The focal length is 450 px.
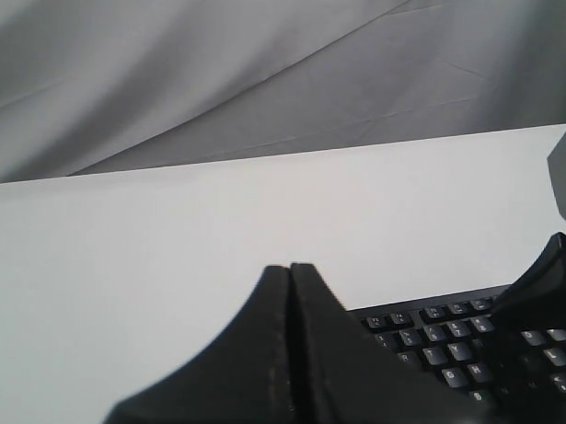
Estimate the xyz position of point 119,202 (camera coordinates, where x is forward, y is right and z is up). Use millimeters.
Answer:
(543, -195, 11)

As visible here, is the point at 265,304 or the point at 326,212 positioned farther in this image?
the point at 326,212

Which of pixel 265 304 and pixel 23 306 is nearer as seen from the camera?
pixel 265 304

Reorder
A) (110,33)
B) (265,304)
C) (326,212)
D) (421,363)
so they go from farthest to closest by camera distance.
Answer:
1. (110,33)
2. (326,212)
3. (421,363)
4. (265,304)

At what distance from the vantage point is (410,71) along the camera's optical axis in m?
1.04

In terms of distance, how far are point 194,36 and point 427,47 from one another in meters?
0.52

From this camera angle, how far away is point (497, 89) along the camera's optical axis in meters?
1.07

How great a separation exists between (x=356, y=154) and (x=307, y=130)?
47.2cm

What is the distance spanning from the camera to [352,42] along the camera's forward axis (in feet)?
3.23

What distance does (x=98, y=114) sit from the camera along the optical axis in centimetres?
97.2

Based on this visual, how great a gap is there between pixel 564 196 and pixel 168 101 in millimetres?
881

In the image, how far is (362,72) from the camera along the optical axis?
3.348 feet

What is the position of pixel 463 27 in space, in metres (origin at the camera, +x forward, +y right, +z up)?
(0.993, 0.398, 0.409)

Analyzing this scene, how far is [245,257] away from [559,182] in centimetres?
28.0

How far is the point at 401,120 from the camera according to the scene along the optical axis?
109.9cm

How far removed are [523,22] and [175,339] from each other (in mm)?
1012

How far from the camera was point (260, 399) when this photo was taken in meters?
0.06

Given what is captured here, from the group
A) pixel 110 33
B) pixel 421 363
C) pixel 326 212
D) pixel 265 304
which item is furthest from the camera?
pixel 110 33

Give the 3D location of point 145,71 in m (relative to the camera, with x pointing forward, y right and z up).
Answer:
(0.945, -0.287, 0.295)

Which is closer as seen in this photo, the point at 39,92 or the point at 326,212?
the point at 326,212

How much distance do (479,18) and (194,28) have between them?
0.61m

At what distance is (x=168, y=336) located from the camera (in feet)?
1.22

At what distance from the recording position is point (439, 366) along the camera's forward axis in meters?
0.32
